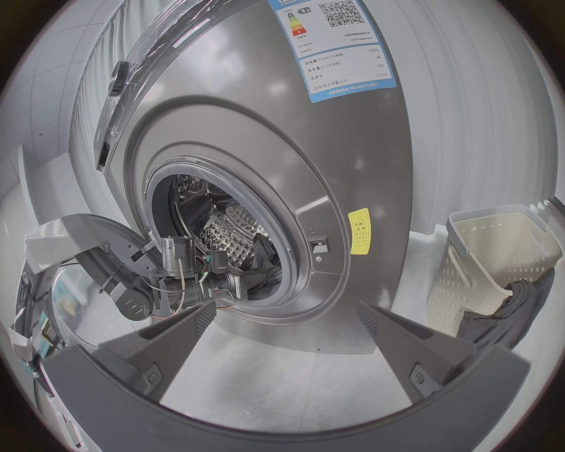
Question: Distance of the spot at pixel (143, 210) from the lens? Tell me briefly.
Answer: Roughly 0.265 m from the viewpoint.

Question: Depth comparison between the spot at pixel (341, 204) and the spot at pixel (359, 293): which is farther? Answer in a sentence.
Answer: The spot at pixel (359, 293) is more distant.

Question: For the spot at pixel (179, 210) and the spot at pixel (237, 96), whose distance to the camera is larger? Answer in a sentence.
Answer: The spot at pixel (179, 210) is the farther one.

Question: By how much does the camera's distance to the spot at pixel (245, 333) exceed its distance to the spot at pixel (202, 104)? Answer in a sentence.
Answer: I'd say 0.365 m.

